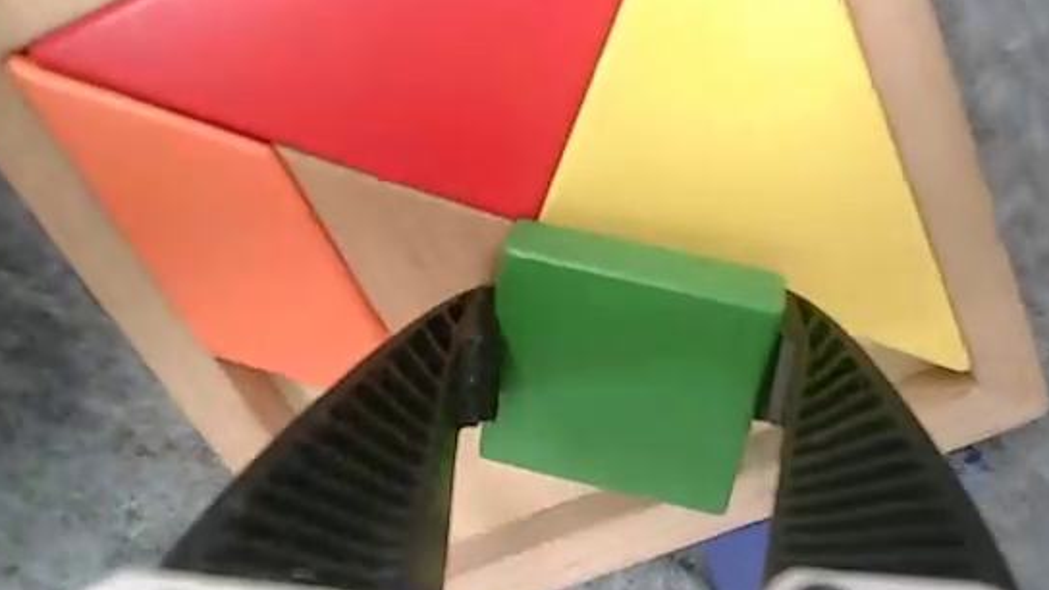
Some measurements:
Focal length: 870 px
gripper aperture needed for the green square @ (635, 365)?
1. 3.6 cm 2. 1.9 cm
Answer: 1
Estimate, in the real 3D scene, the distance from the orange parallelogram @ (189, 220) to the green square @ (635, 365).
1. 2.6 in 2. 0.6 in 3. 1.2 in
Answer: 1
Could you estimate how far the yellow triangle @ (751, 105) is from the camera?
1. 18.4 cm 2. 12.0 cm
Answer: 2
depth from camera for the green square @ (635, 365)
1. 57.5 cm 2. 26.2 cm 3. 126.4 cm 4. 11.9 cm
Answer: 4
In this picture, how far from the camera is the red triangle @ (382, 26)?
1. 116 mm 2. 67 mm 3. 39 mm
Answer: 1
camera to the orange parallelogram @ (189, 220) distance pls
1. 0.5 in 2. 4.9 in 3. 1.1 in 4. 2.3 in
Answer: 2
